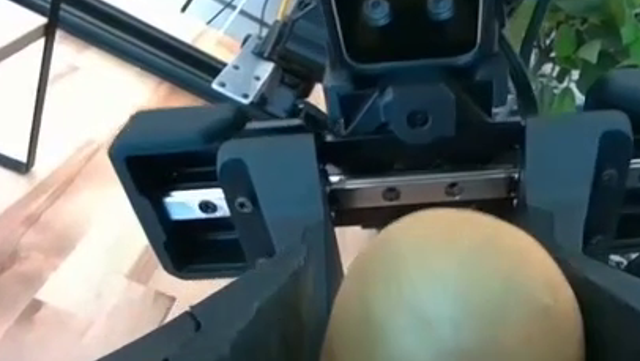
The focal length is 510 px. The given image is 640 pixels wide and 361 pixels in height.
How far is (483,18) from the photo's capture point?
0.453 ft

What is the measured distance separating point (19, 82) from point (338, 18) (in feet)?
1.607

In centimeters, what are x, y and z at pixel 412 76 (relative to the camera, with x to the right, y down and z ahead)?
(2.8, -3.1, 15.0)

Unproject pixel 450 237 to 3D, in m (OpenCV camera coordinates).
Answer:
(0.022, 0.009, 0.083)

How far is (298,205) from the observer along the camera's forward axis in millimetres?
140

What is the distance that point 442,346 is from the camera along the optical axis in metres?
0.075

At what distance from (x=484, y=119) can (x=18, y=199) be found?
0.411 meters

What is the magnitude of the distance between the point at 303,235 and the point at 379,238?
48mm

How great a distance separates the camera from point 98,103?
1.846 ft

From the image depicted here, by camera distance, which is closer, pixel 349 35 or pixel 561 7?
pixel 349 35

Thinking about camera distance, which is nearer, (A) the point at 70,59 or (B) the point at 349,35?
(B) the point at 349,35

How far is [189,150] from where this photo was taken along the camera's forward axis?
15.8 cm

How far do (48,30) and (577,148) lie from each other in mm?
370

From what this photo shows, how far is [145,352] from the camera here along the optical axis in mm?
67

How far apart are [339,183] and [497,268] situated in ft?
0.287

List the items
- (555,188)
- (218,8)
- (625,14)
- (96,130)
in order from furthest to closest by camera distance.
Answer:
(218,8) → (96,130) → (625,14) → (555,188)

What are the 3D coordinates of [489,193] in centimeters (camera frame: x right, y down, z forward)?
(5.3, 0.4, 15.4)

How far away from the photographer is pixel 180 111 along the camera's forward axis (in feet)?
0.556

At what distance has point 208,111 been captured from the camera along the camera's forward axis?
165mm

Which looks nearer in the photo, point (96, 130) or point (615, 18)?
point (615, 18)

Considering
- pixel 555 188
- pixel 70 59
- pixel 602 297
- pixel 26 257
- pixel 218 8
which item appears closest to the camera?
pixel 602 297

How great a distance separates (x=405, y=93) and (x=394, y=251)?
0.249ft

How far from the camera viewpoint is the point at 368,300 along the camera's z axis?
82mm
